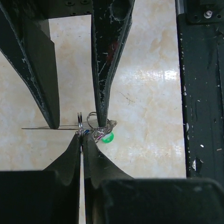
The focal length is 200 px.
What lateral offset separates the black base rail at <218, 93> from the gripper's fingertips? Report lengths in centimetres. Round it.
24 centimetres to the right
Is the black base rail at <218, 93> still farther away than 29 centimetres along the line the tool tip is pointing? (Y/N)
N
